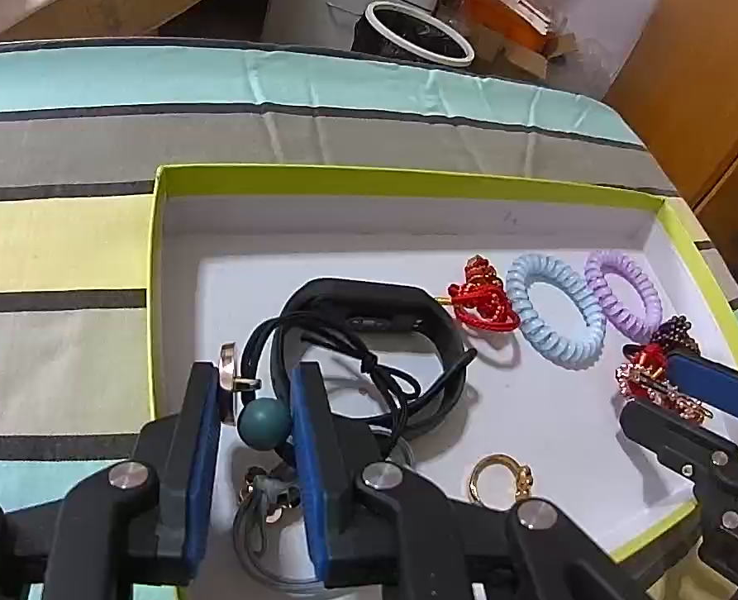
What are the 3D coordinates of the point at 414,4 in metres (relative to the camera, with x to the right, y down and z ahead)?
(0.133, -0.664, 1.022)

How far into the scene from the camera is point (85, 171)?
177 mm

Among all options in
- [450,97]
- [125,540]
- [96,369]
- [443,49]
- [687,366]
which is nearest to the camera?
[125,540]

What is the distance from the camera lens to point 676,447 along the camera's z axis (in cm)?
16.1

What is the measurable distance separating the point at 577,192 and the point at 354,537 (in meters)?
0.214

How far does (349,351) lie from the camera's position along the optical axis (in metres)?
0.163

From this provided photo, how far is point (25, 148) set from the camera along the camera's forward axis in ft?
0.563

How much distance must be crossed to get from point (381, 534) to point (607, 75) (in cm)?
172.0

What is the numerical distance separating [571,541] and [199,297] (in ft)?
0.451

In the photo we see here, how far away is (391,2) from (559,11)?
2.113ft

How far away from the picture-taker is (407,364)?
0.179m

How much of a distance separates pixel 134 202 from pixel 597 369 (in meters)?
0.209

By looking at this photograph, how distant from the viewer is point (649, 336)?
9.11 inches

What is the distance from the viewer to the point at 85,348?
5.54 inches

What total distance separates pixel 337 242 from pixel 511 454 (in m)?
0.105

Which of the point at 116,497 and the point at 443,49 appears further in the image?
the point at 443,49

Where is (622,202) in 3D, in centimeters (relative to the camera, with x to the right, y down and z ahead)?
(14.4, -4.9, 25.6)

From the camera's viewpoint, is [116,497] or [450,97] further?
[450,97]

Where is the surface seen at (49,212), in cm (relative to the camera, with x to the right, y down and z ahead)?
(-11.9, -3.1, 16.1)

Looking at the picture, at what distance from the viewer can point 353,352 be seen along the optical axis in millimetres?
163

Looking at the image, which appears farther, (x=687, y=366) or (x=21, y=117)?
(x=687, y=366)

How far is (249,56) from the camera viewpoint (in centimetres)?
25.1

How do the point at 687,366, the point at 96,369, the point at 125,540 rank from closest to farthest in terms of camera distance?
1. the point at 125,540
2. the point at 96,369
3. the point at 687,366
